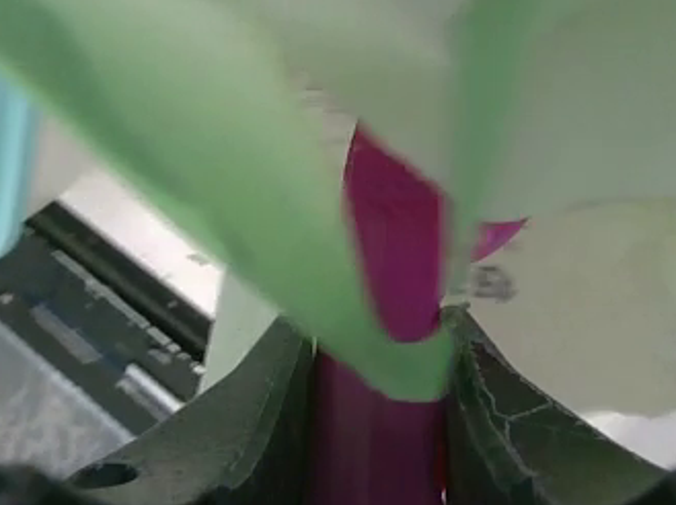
<question>Which sits closer to the camera, the point at (50, 237) or the magenta scoop near (385, 415), in this frame? Answer in a sentence.</question>
<answer>The magenta scoop near (385, 415) is the nearer one.</answer>
<question>Out of the point at (224, 393) and the point at (44, 163), which is closer in? Tell me briefly.</question>
<answer>The point at (224, 393).</answer>
<question>Camera distance of the point at (122, 113)? Roughly is fine. Tell me briefly.</question>
<answer>Looks like 10 centimeters.</answer>
